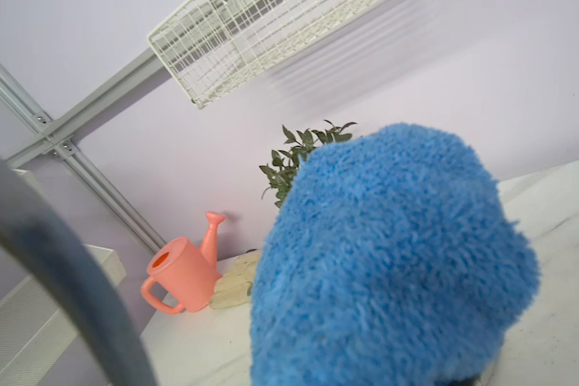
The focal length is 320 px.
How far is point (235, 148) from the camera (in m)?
0.608
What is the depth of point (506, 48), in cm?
42.0
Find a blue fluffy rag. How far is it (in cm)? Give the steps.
Pixel: (396, 280)
Edge pixels: (252, 318), (506, 329)
Span in the image = sqrt((506 - 252)^2 + (329 - 318)^2) = 254 px
True span ≈ 5.0 cm
Depth = focal length * true span / span in the image = 320 * 5.0 / 254 = 6.3 cm
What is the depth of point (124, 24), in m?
0.503
